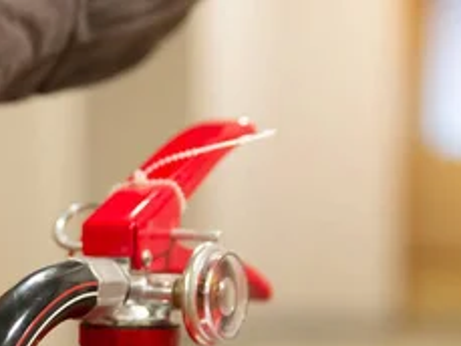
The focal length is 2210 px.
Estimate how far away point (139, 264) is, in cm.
85.9
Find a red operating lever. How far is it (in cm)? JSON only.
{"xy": [162, 204], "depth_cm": 88.0}
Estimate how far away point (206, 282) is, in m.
0.853
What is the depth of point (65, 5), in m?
1.006
